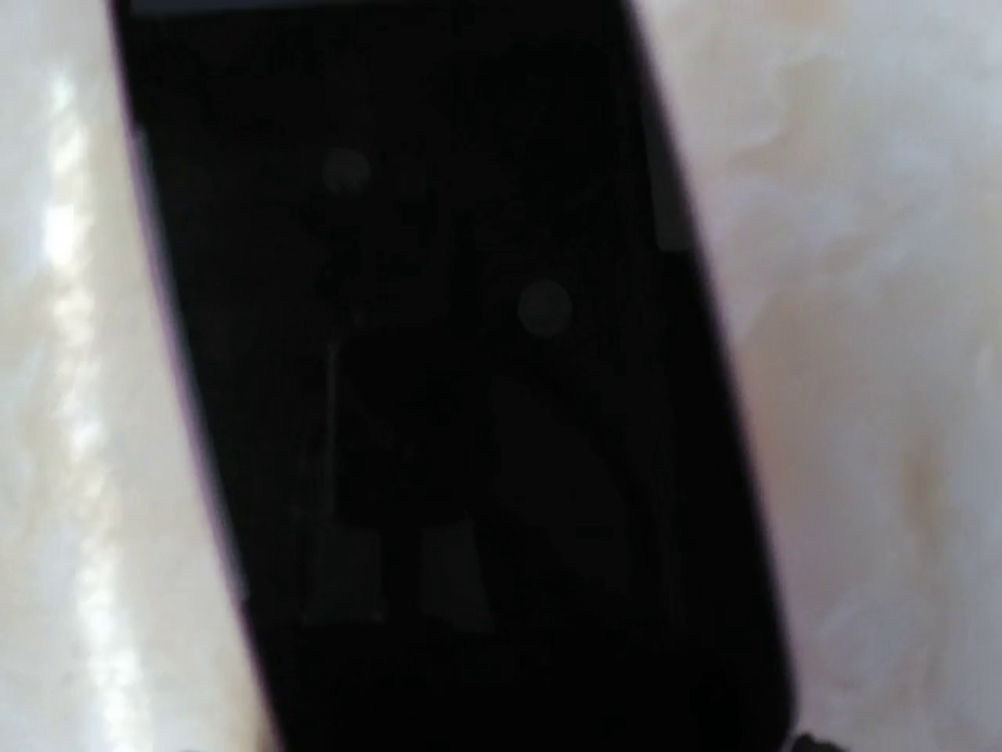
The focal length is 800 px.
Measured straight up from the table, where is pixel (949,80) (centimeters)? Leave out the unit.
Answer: 0.0
